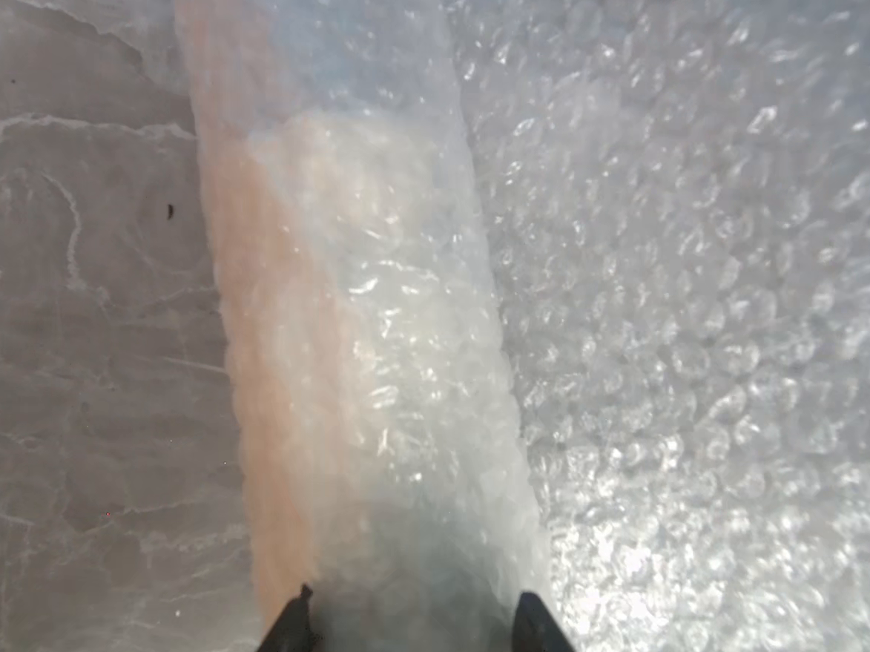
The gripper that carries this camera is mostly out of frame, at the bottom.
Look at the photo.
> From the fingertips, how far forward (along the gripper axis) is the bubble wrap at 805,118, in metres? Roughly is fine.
0.08 metres.
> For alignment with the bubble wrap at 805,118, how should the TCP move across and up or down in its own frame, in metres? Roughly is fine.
0.10 metres to the right, 0.08 metres up.
